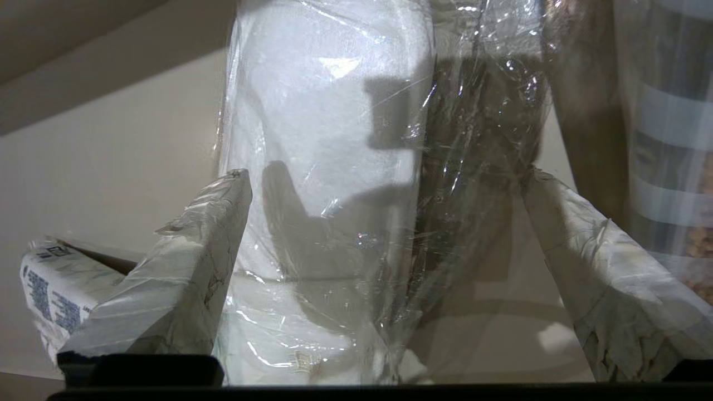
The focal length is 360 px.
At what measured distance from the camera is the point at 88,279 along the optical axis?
22.9 centimetres

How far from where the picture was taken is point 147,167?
216 mm

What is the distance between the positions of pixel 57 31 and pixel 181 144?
10.1cm

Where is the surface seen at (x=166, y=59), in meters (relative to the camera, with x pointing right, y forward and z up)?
(-0.099, 0.184, 0.074)

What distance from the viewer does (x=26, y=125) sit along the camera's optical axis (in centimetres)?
24.9

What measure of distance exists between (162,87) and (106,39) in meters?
0.044

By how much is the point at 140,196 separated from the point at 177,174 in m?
0.041

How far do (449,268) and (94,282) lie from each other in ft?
0.723

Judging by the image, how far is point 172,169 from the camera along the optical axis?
208 millimetres

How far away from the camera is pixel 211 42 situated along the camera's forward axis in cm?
17.0

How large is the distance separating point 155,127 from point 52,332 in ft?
0.572

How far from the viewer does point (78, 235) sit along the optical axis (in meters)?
0.269

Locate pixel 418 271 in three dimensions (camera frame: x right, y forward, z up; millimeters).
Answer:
(28, 167, -33)

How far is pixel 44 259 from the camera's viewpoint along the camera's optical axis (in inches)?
9.84

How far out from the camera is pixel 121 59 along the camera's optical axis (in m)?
0.196

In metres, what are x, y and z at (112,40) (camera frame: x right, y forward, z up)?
(-0.135, 0.194, 0.089)

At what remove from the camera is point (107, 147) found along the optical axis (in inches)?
8.83

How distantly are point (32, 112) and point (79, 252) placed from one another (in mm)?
105
